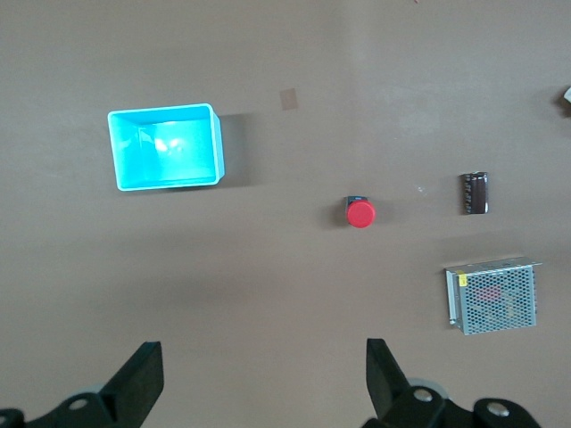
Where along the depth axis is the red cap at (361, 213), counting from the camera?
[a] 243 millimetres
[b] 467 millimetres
[b] 467 millimetres
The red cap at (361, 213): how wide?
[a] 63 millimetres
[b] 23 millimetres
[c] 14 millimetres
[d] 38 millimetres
[d] 38 millimetres
